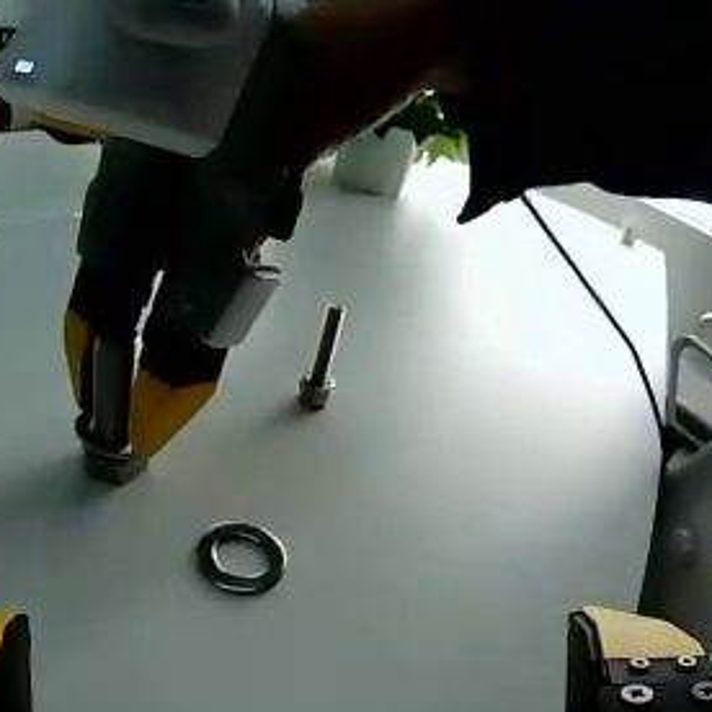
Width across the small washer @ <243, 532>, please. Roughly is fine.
I'd estimate 4 centimeters.
